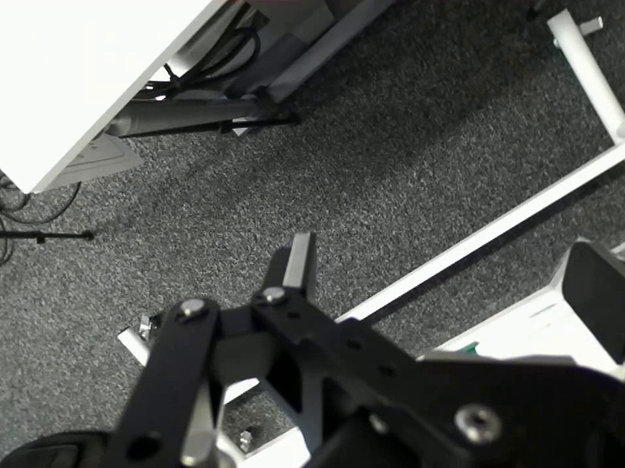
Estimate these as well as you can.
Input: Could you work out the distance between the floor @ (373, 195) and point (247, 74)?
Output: approximately 0.41 meters
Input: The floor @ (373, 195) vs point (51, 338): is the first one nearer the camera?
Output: yes
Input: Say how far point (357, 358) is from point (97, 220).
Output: approximately 1.32 meters
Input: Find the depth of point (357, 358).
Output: approximately 0.09 meters
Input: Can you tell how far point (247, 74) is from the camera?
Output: approximately 1.03 meters
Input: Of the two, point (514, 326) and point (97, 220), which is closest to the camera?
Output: point (514, 326)
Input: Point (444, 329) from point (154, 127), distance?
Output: approximately 0.92 meters
